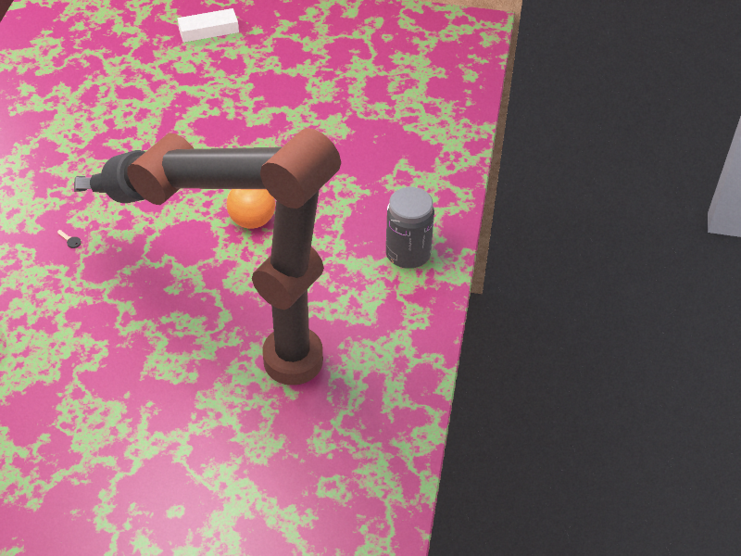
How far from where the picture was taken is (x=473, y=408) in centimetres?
266.1

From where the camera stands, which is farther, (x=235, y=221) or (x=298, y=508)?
(x=235, y=221)

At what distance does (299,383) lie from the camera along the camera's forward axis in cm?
167.6

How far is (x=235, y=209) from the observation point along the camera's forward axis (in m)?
1.827

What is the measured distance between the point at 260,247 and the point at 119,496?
0.464 meters

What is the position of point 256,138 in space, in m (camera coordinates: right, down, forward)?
(-0.192, -0.234, 2.002)

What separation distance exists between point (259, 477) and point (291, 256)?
0.315 metres

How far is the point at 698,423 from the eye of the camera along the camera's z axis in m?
2.644

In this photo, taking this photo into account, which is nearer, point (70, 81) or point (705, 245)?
point (70, 81)

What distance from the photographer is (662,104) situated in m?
3.315

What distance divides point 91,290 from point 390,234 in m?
0.457

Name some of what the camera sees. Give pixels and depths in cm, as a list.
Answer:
- block (207, 25): 215.1 cm

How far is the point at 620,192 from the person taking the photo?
121.85 inches

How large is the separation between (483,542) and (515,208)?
949 millimetres

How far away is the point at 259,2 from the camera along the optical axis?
2.237 m

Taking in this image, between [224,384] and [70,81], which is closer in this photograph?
[224,384]

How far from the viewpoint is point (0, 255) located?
6.002 ft

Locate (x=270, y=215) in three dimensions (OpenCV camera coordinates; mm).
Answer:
(-156, -97, 1845)
